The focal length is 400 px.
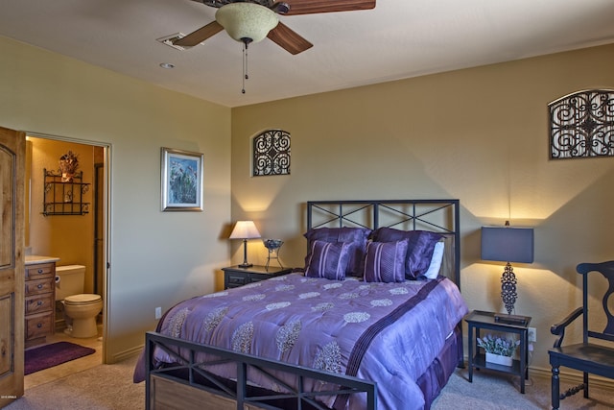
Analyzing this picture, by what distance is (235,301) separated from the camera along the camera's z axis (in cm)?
264

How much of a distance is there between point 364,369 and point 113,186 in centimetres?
302

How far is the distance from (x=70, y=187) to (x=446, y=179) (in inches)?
180

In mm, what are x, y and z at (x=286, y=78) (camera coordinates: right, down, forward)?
(-209, -1285, 4039)

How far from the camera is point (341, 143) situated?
443 cm

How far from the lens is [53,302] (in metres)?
4.45

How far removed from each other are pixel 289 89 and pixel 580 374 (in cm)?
379

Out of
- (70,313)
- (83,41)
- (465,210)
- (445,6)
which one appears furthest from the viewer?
(70,313)

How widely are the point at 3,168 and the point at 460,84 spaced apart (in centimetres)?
390

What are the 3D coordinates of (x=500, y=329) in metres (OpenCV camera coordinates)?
(1.53, 0.99, 3.16)

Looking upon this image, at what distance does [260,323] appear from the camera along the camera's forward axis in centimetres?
227

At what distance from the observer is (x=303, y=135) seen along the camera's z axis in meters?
4.68

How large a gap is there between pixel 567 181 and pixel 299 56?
2491 millimetres

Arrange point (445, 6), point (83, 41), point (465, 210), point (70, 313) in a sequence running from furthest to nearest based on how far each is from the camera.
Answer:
point (70, 313) → point (465, 210) → point (83, 41) → point (445, 6)

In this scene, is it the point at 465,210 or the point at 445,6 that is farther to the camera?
the point at 465,210

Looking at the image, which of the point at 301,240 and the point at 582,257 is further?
the point at 301,240

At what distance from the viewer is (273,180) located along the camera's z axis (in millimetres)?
4891

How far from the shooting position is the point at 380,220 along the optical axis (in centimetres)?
414

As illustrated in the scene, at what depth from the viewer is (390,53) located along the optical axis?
3377 millimetres

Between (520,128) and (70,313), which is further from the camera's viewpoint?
(70,313)

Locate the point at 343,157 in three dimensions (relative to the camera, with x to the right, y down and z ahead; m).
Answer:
(0.41, -0.52, 4.41)

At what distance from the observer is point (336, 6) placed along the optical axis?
1.99 meters

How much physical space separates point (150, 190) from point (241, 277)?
1348mm
